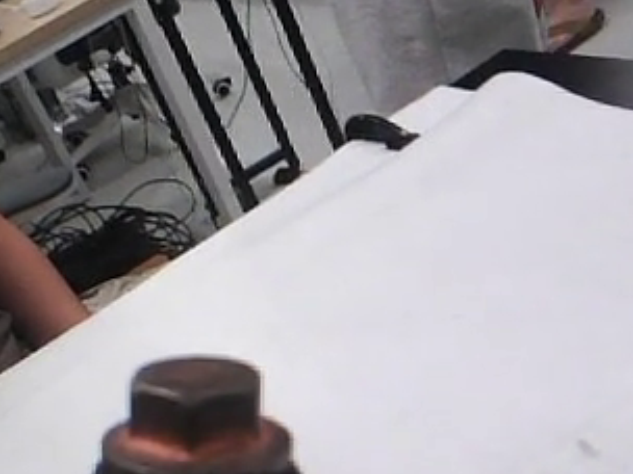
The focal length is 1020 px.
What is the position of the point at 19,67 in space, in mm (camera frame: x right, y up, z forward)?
(-487, 280, 1644)

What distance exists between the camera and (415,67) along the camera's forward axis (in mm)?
1176

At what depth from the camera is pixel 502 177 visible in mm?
690

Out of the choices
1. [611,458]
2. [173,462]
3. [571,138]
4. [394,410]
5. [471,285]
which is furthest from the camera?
[571,138]

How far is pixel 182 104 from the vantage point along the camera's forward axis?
1.966 meters

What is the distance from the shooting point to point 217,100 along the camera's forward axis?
2.899m

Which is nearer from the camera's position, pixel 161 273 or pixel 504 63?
pixel 161 273

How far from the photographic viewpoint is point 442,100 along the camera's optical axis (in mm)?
821

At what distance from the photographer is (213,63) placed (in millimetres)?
3084

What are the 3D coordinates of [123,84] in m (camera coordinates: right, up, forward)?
(-0.571, 0.456, 3.002)

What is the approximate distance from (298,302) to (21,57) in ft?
3.736

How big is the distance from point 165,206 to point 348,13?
4.554ft

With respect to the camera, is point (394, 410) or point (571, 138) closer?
point (394, 410)

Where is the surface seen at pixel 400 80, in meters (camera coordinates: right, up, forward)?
(0.095, 0.179, 1.188)

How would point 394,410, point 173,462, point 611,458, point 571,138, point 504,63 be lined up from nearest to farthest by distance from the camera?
point 173,462
point 611,458
point 394,410
point 571,138
point 504,63

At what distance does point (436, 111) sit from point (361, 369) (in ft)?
1.007

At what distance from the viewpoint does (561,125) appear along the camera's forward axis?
0.723 meters

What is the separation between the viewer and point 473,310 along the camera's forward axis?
22.71 inches

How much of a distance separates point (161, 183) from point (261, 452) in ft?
8.425

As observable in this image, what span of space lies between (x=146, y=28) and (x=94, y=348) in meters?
1.274

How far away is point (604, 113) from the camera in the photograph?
2.347ft

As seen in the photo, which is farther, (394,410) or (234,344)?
(234,344)

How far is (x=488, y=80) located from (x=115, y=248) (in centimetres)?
142.7
